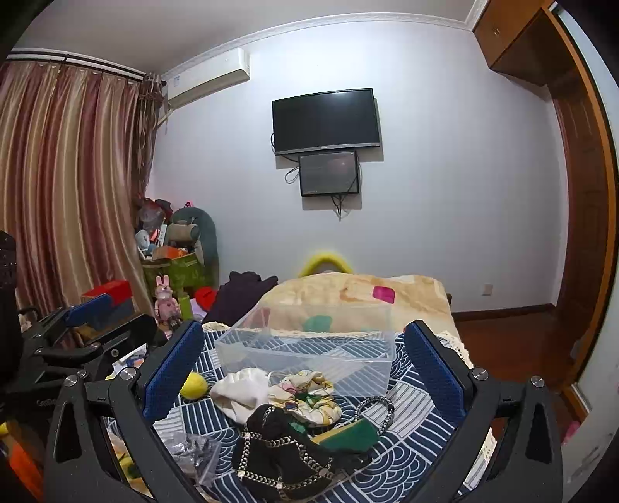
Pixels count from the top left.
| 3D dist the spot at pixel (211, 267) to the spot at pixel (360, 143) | 147.2 cm |
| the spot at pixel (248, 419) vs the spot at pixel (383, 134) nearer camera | The spot at pixel (248, 419) |
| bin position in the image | (310, 356) |
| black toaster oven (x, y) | No black toaster oven in this image |
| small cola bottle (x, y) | Not in view |
